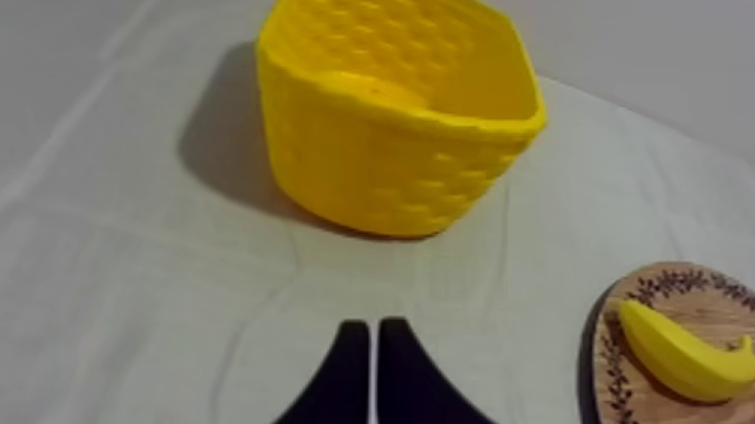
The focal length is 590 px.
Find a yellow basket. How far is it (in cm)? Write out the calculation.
Position in the image: (387, 172)
Edge pixels: (256, 47), (515, 159)
Span in the image = √((515 − 256)² + (159 − 47)²) = 282 px
Physical span ≈ 17.2 cm
Depth = focal length × physical span / span in the image = 590 × 17.2 / 282 = 36.0 cm
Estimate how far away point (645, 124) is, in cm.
70.2
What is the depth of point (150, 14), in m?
0.552
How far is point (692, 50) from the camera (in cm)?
64.2
